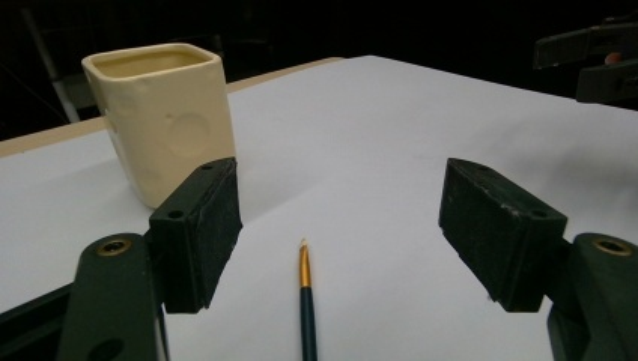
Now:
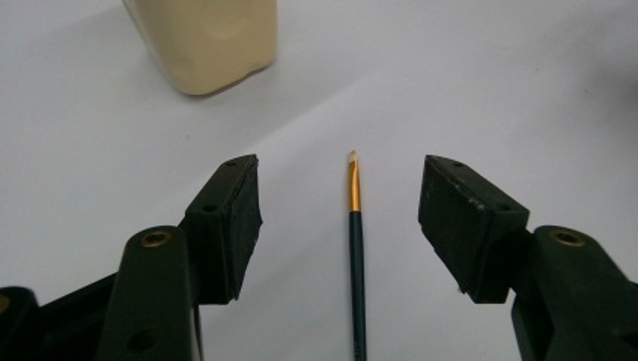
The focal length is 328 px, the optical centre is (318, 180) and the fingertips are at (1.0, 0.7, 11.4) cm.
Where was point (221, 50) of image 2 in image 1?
[186, 167]
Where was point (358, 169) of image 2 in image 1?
[308, 252]
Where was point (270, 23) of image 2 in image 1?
[227, 148]
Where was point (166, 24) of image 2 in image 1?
[140, 143]
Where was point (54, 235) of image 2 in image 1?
out of view
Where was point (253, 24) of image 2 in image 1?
[213, 148]
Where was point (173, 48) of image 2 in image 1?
[145, 164]
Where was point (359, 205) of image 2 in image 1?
[309, 281]
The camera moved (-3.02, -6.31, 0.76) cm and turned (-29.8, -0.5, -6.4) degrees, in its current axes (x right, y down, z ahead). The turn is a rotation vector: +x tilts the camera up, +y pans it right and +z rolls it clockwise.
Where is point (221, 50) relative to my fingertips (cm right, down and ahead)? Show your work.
In image 1: (186, 167)
Lens distortion: small
With the camera's turn undone = (186, 167) rotated by (29.8, 0.5, 6.4) degrees = (178, -44)
Shift in y = -44 - 50 = -94 px
Pixels from centre = -44 - 180 = -224 px
Depth = (focal length * move down - pixels from centre * move ahead) / shift = (328 * (-6.31) - (-224) * 0.76) / (-94) = (-2069.68 - (-170.24)) / (-94) = -1899.44 / (-94) = 20.2 cm
Right of the camera = (x - centre x) * depth / focal length = (221 - 318) * 20.2 / 328 = -6.0 cm
Down from the camera = (y - centre y) * depth / focal length = (50 - 180) * 20.2 / 328 = -8.0 cm
Offset = (right, down, depth) - fingertips = (-6.0, -8.0, 20.2) - (1.0, 0.7, 11.4) = (-7.0, -8.7, 8.8) cm
Would closing now pinch that exact spot? no
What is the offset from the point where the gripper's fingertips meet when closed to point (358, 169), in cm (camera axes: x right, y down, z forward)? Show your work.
In image 1: (308, 252)
Lens distortion: small
With the camera's turn undone = (308, 252) rotated by (29.8, 0.5, 6.4) degrees = (312, 76)
Shift in y = 76 - 169 = -93 px
Pixels from centre = 76 - 180 = -104 px
Depth = (focal length * move down - pixels from centre * move ahead) / shift = (328 * (-6.31) - (-104) * 0.76) / (-93) = (-2069.68 - (-79.04)) / (-93) = -1990.64 / (-93) = 21.4 cm
Right of the camera = (x - centre x) * depth / focal length = (358 - 318) * 21.4 / 328 = 2.6 cm
Down from the camera = (y - centre y) * depth / focal length = (169 - 180) * 21.4 / 328 = -0.7 cm
Offset = (right, down, depth) - fingertips = (2.6, -0.7, 21.4) - (1.0, 0.7, 11.4) = (1.6, -1.4, 10.0) cm
Would closing now pinch that exact spot? no
